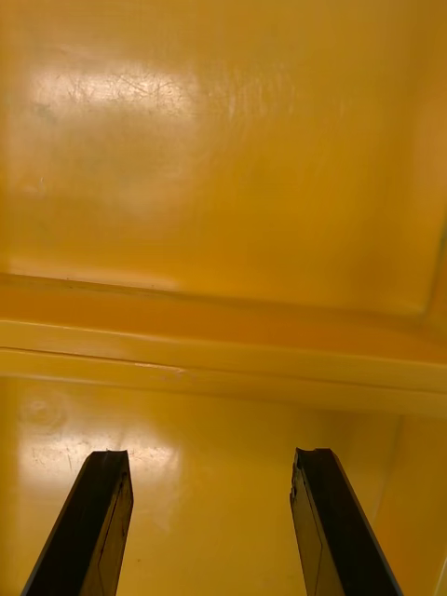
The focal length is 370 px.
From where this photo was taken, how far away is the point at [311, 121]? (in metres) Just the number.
0.211

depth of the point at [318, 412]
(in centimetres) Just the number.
25.4

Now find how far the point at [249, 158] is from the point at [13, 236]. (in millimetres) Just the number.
153

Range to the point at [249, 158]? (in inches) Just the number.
8.5

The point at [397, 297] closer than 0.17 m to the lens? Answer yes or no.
no

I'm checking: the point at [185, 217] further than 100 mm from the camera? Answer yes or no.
yes

